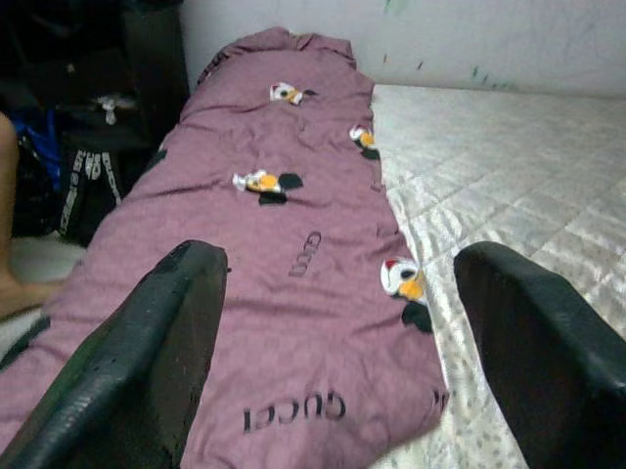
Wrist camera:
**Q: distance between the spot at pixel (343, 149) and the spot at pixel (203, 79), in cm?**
60.5 cm or so.

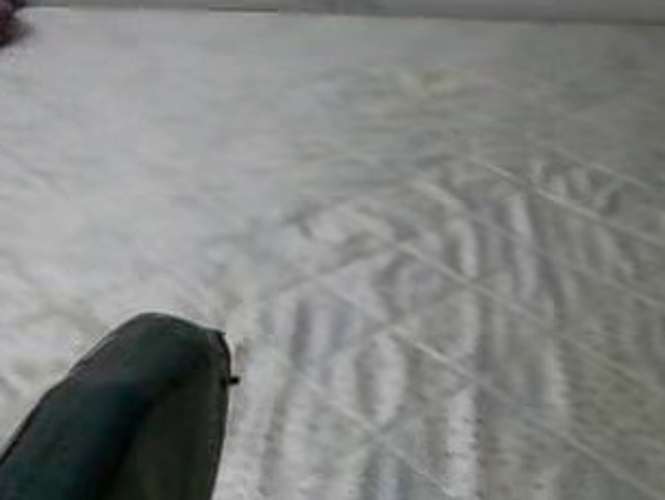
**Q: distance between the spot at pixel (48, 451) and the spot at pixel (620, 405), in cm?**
62.1 cm or so.

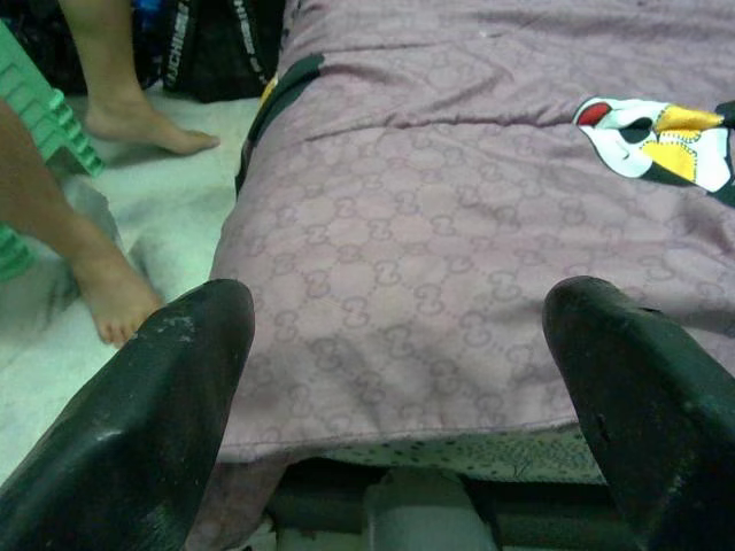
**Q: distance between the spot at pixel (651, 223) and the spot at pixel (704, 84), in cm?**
19.5 cm or so.

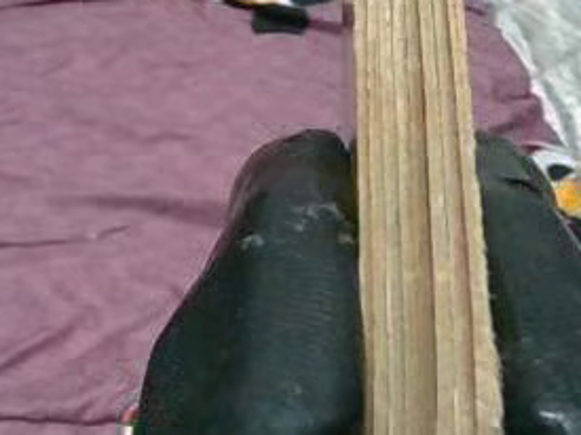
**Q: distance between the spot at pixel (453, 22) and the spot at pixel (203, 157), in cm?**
55.0 cm or so.

